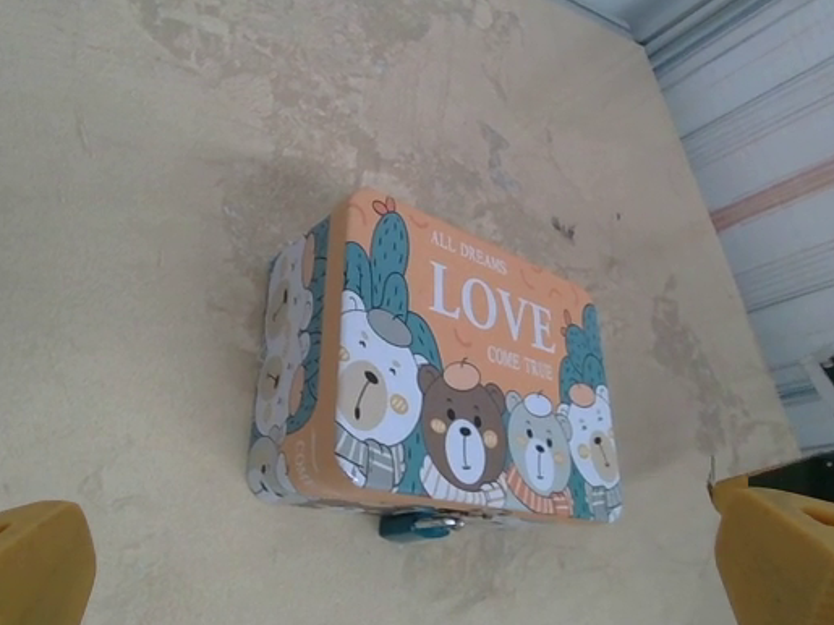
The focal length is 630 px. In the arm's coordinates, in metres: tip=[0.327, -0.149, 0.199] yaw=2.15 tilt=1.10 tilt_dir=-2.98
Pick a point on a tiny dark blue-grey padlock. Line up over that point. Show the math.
Tiny dark blue-grey padlock: pixel (418, 522)
Where the gripper would land: (68, 581)
Gap right in the image ≈ 0.137 m
Gap up in the image ≈ 0.031 m
Image right, in the arm's axes = (cos(yaw), sin(yaw)) = (cos(2.15), sin(2.15)) = (-0.547, 0.837)
Image up, in the arm's axes = (-sin(yaw), cos(yaw)) = (-0.837, -0.547)
Move = gap right × image right + gap up × image up = 0.137 × (-0.547, 0.837) + 0.031 × (-0.837, -0.547) = (-0.101, 0.098) m
New position = tip + move = (0.327, -0.149) + (-0.101, 0.098) = (0.226, -0.051) m
Length of the move = √((-0.101)² + 0.098²) = 0.141 m
Lined up to begin with (within 0.02 m)? 0.141 ≥ 0.02, so no
